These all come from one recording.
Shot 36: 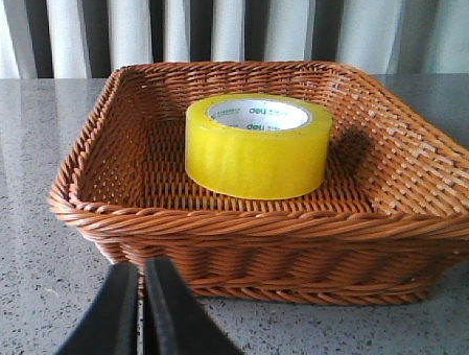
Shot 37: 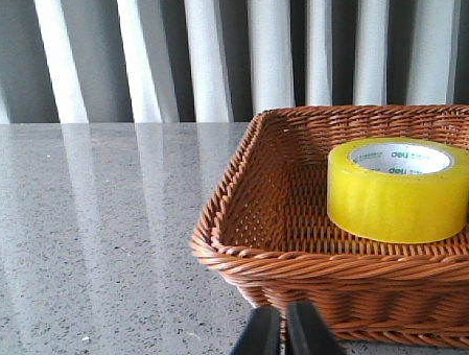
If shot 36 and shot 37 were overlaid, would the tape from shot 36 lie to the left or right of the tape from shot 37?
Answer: left
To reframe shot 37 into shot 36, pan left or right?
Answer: right
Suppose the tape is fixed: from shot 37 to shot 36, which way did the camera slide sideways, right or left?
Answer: right
